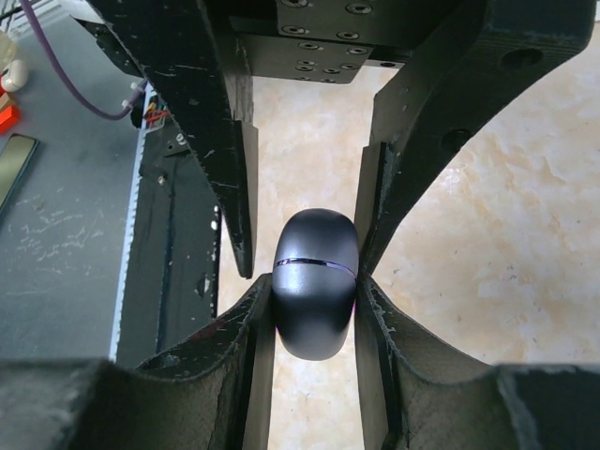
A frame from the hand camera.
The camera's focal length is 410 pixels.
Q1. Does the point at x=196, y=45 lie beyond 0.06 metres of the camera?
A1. yes

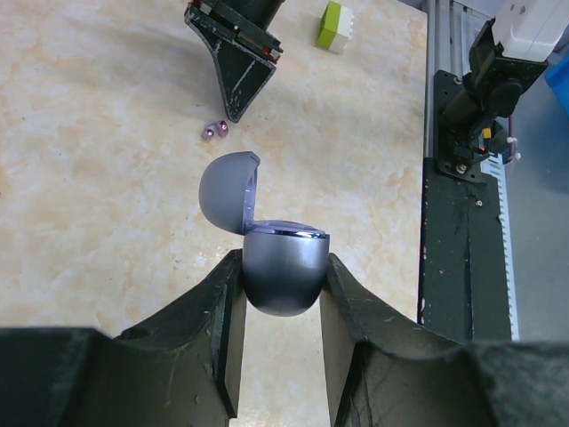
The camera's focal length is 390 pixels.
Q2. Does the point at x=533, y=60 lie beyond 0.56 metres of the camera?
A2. no

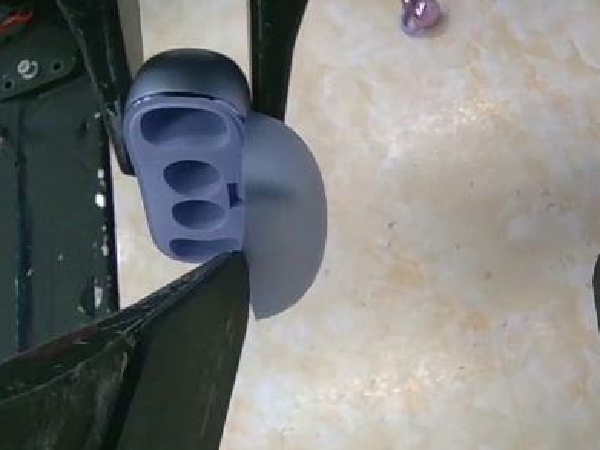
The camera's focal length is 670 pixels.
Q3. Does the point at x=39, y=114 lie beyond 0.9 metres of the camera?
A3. no

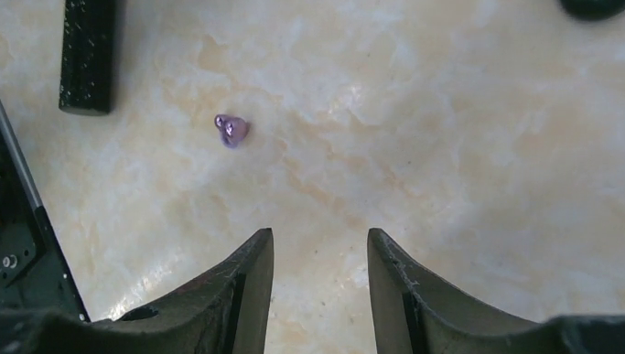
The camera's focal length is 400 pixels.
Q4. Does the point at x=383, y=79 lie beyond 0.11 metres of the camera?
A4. yes

